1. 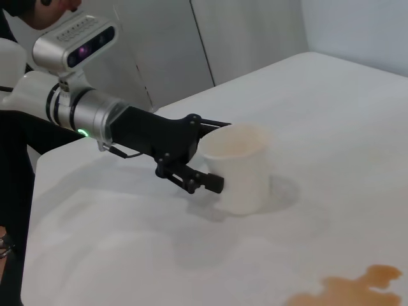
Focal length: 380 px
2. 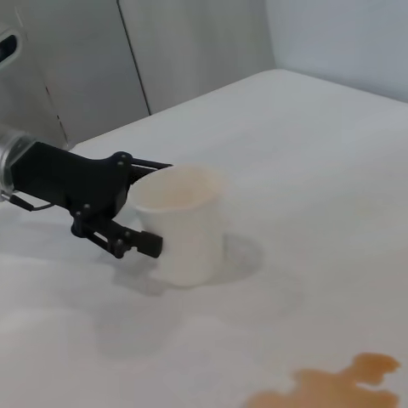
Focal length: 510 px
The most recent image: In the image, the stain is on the right.
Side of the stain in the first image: right.
